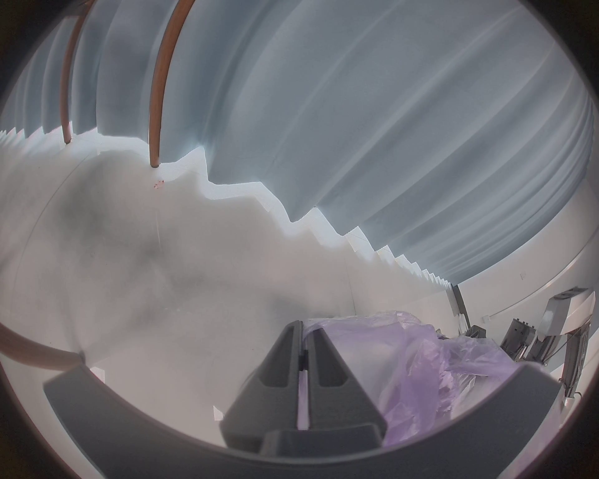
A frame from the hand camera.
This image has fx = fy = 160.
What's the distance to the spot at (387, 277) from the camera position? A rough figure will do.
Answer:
The camera sees the spot at (387, 277) at a depth of 61 cm.
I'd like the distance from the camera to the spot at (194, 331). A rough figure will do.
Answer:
The depth of the spot at (194, 331) is 20 cm.
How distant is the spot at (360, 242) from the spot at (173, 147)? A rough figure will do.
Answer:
A string stretched from the spot at (173, 147) to the spot at (360, 242) would measure 66 cm.
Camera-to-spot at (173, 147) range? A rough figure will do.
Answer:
Along the camera's viewing axis, the spot at (173, 147) is 27 cm out.
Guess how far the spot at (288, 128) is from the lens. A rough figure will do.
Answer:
The range from the camera to the spot at (288, 128) is 31 cm.
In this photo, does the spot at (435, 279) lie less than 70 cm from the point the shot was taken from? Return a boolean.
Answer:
False
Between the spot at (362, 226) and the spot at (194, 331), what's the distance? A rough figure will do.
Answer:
The 3D distance between the spot at (362, 226) and the spot at (194, 331) comes to 59 cm.
